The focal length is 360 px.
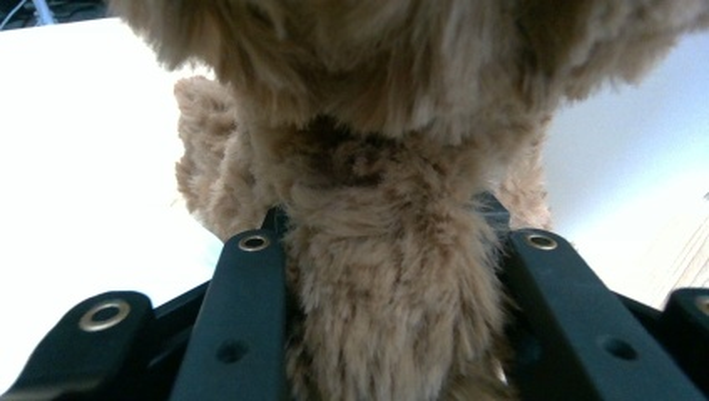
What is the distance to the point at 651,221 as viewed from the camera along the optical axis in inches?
10.19

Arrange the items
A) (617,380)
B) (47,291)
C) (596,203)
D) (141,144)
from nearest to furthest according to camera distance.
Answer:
(617,380)
(47,291)
(141,144)
(596,203)

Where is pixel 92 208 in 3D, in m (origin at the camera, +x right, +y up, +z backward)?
(-0.138, -0.004, -0.189)

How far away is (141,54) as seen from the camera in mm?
296

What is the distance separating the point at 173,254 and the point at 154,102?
5.29 inches

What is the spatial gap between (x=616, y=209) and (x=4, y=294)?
35.3 cm

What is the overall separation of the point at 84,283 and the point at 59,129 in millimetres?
120

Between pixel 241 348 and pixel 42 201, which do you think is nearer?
pixel 241 348

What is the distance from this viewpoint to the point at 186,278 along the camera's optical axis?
0.563 feet

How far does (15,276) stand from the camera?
0.524 ft

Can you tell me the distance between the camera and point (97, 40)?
11.80 inches

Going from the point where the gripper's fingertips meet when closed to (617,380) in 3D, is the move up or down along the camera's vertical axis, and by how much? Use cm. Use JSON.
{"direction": "down", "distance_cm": 2.8}

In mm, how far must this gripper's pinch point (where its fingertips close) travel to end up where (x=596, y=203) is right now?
226

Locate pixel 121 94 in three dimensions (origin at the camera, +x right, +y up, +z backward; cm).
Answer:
(-16.6, 7.6, -25.6)

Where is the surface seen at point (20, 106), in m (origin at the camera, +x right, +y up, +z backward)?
(-0.216, 0.061, -0.233)

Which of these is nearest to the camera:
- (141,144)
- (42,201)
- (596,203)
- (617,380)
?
(617,380)

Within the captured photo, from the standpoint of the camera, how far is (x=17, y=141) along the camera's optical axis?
21.3cm

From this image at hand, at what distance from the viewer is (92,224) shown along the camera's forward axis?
0.183 meters

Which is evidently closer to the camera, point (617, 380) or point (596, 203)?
point (617, 380)

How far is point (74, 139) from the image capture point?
8.67 inches

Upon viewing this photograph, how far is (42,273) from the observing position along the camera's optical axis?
0.162 meters

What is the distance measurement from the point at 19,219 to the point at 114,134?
73mm

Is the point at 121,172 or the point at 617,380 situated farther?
the point at 121,172

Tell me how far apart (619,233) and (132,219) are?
30.4cm

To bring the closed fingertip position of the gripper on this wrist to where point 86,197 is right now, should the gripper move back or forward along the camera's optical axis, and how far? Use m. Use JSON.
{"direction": "forward", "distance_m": 0.085}

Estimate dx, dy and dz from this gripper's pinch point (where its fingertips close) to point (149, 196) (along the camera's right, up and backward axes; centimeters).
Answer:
(-11.8, -0.2, -9.2)

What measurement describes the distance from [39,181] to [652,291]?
0.356 m
